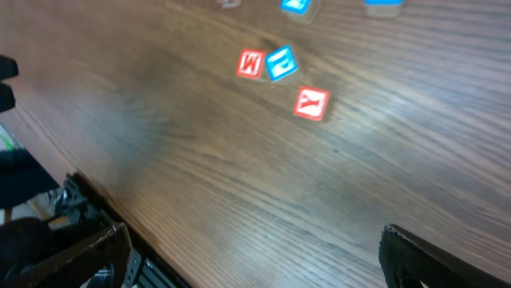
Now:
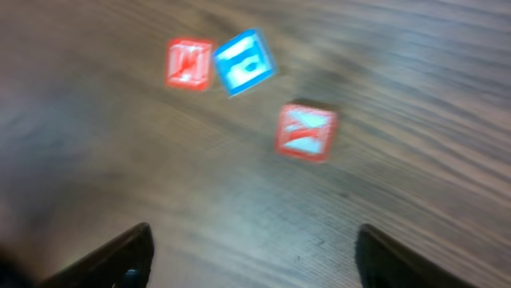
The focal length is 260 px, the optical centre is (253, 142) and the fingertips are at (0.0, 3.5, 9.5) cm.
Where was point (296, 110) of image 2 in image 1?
[307, 90]
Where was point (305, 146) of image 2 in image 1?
[310, 111]
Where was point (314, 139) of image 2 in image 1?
[315, 107]
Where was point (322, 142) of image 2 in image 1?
[320, 109]
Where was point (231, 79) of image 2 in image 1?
[273, 72]
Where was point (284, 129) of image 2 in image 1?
[299, 101]
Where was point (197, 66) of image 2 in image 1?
[255, 65]
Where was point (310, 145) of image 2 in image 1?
[313, 110]
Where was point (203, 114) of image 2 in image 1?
[253, 97]
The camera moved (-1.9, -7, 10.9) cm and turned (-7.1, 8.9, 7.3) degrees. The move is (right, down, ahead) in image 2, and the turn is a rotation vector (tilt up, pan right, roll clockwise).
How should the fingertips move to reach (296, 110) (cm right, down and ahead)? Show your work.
Match in image 1: (307, 90)
Lens distortion: small
Corrected for the turn = (307, 90) rotated by (7.1, -8.9, -7.3) degrees = (258, 53)
Shift in y = 53 - 110 = -57 px
Pixels from centre = 53 - 142 = -89 px
Depth = (focal length × move down - pixels from centre × move ahead) / shift = (260 × (-7) - (-89) × 10.9) / (-57) = (-1820 - (-970.1)) / (-57) = -849.9 / (-57) = 14.9 cm
Right of the camera = (x - centre x) × depth / focal length = (296 - 253) × 14.9 / 260 = 2.5 cm
Down from the camera = (y - centre y) × depth / focal length = (110 - 142) × 14.9 / 260 = -1.8 cm
From the fingertips = (right, down, depth) - fingertips = (2.5, -1.8, 14.9) - (0.0, 3.5, 9.5) = (2.5, -5.3, 5.4) cm
Between the fingers? no
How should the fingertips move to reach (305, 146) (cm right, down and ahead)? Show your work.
Match in image 1: (310, 111)
Lens distortion: small
Corrected for the turn = (310, 111) rotated by (7.1, -8.9, -7.3) degrees = (263, 74)
Shift in y = 74 - 146 = -72 px
Pixels from centre = 74 - 142 = -68 px
Depth = (focal length × move down - pixels from centre × move ahead) / shift = (260 × (-7) - (-68) × 10.9) / (-72) = (-1820 - (-741.2)) / (-72) = -1078.8 / (-72) = 15.0 cm
Right of the camera = (x - centre x) × depth / focal length = (305 - 253) × 15.0 / 260 = 3.0 cm
Down from the camera = (y - centre y) × depth / focal length = (146 - 142) × 15.0 / 260 = 0.2 cm
From the fingertips = (right, down, depth) - fingertips = (3.0, 0.2, 15.0) - (0.0, 3.5, 9.5) = (3.0, -3.3, 5.5) cm
Between the fingers? no
